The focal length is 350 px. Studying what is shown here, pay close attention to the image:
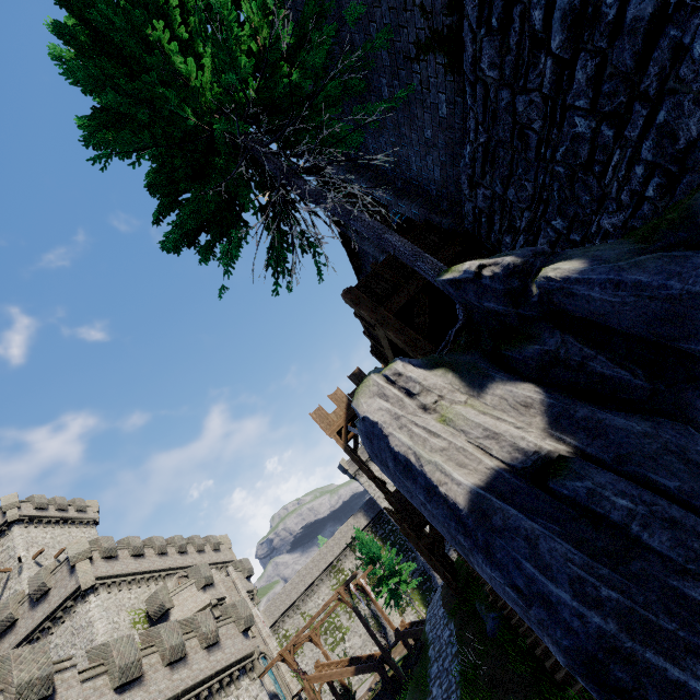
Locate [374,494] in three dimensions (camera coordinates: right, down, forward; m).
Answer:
(3.83, 22.54, 54.44)

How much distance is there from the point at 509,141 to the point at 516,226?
1509mm

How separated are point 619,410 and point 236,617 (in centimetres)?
2925

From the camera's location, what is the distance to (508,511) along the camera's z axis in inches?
96.3

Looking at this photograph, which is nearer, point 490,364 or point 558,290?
point 558,290

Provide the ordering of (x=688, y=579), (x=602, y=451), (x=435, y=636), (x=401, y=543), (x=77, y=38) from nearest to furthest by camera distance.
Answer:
(x=688, y=579), (x=602, y=451), (x=77, y=38), (x=435, y=636), (x=401, y=543)

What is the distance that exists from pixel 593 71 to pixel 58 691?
911 inches

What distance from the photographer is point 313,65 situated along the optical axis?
5.45 m

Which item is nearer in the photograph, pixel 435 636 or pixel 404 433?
pixel 404 433

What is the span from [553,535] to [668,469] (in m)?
0.86

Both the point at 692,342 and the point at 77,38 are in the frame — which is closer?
the point at 692,342

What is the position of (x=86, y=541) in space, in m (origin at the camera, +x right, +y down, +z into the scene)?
(-21.23, 15.49, 28.25)

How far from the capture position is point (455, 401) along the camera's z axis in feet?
11.7

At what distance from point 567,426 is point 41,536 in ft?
181

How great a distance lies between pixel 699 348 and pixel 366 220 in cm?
431

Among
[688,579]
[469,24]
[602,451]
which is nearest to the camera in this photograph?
[688,579]

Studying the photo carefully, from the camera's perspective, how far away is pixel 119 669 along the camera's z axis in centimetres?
1520

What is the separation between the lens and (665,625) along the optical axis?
176 centimetres

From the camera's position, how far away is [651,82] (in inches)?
131

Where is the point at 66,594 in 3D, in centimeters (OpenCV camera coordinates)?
(-2143, 1845, 2642)

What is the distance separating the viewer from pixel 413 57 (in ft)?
20.2

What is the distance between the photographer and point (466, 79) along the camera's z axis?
5426 mm

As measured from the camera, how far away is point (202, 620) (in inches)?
822
